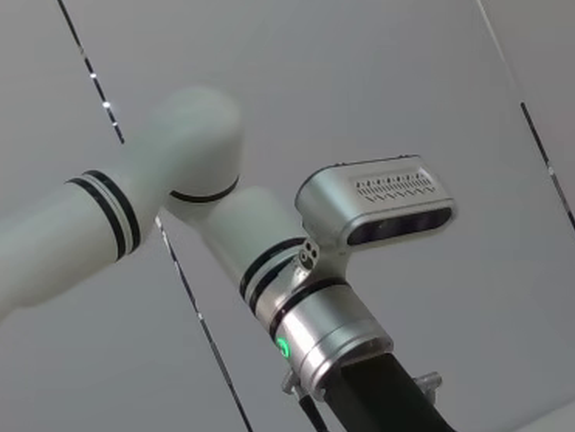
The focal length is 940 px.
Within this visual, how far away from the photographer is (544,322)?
1005 millimetres

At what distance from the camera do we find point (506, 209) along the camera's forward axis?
1003 mm

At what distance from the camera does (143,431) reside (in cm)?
92.1

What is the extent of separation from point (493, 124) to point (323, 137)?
0.185m

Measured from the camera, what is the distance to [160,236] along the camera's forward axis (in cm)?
94.0

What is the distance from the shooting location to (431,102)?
994 millimetres

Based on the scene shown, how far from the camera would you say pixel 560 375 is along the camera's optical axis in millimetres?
1005

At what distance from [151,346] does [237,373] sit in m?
0.093

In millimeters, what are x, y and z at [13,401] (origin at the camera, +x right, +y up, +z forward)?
(-261, -177, 895)

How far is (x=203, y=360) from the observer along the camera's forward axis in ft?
3.079

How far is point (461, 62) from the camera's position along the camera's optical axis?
99.9cm

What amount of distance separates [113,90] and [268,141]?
16.3cm

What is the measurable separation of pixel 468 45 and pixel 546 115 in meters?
0.111

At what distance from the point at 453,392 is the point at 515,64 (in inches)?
13.85

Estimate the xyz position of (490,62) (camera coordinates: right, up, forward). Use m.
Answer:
(0.216, 0.163, 1.003)

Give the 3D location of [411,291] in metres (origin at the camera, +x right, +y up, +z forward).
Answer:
(0.131, -0.080, 0.985)

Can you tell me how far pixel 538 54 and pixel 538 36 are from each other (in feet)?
0.069

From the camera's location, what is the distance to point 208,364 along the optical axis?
93.9 centimetres
